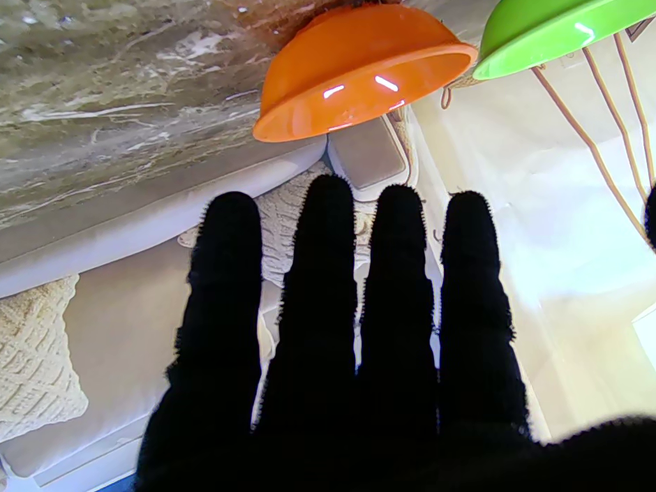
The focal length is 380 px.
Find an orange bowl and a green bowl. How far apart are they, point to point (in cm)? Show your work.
Orange bowl: pixel (375, 54), depth: about 18.2 cm
Green bowl: pixel (543, 23), depth: about 22.0 cm
Offset in the image plane: about 10.4 cm
Depth offset = 22.0 - 18.2 = 3.8 cm
Total distance = sqrt(offset in the image plane^2 + depth offset^2) = sqrt(10.4^2 + 3.8^2) = 11.1 cm
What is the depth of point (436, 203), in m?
0.566
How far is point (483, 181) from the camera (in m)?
0.596
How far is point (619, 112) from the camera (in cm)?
67.7
